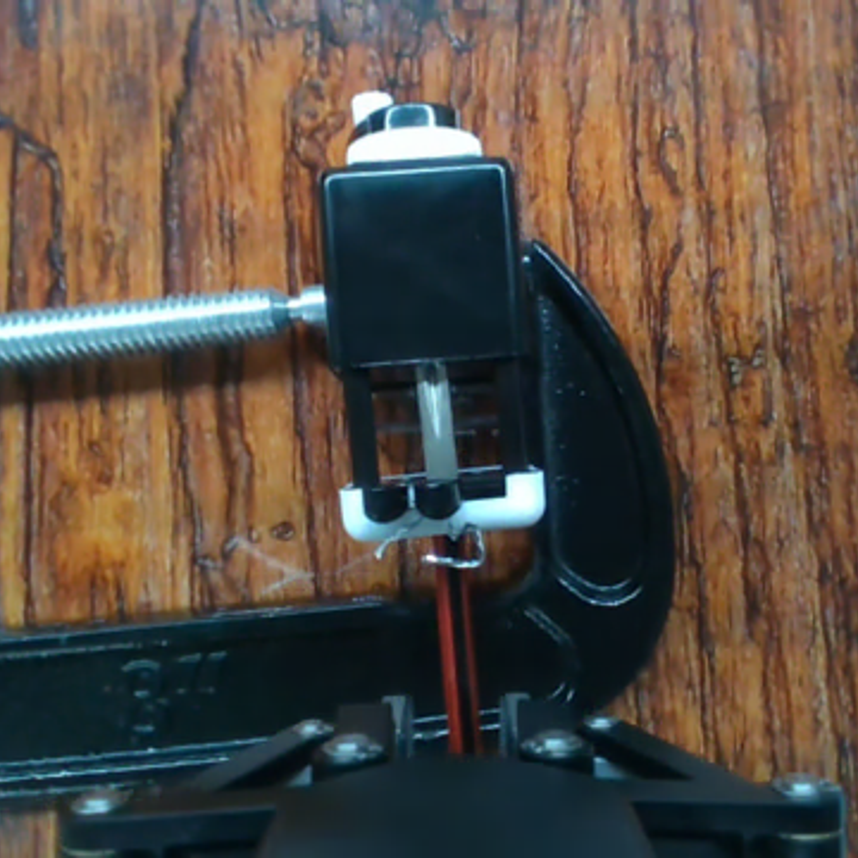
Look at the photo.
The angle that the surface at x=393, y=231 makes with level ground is 2 deg.
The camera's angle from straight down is 1 deg.
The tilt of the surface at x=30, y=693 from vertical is 89 deg.
